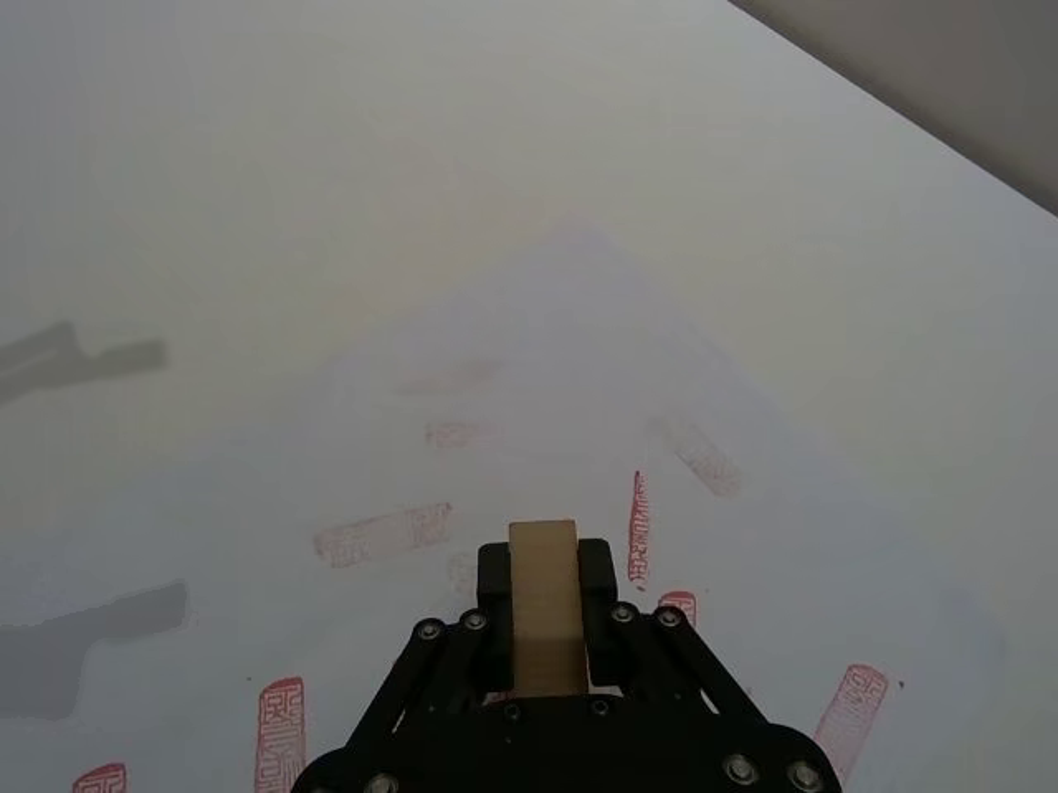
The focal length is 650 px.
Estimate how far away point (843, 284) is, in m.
0.25
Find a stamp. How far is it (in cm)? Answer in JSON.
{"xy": [281, 706], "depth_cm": 17.7}
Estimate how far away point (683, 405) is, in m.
0.22
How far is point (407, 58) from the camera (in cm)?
28.7
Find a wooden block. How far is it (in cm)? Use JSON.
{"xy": [546, 577], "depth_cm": 16.1}
